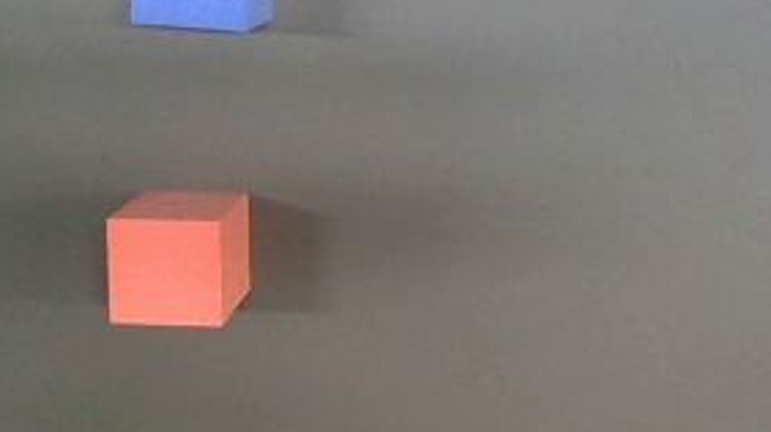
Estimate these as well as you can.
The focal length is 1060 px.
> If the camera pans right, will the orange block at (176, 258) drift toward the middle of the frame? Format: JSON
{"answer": "no"}
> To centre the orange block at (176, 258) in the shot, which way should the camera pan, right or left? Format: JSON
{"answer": "left"}
